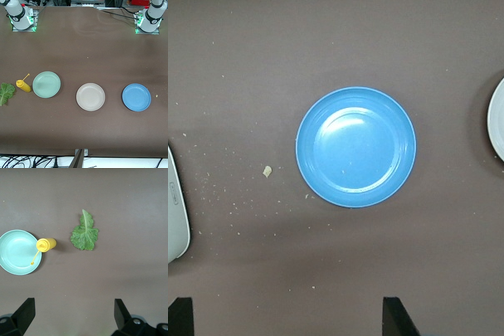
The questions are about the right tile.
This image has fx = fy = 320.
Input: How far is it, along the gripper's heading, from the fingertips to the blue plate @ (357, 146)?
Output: ~39.2 centimeters
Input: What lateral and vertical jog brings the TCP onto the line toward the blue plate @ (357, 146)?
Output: right by 9.0 centimeters; up by 9.0 centimeters
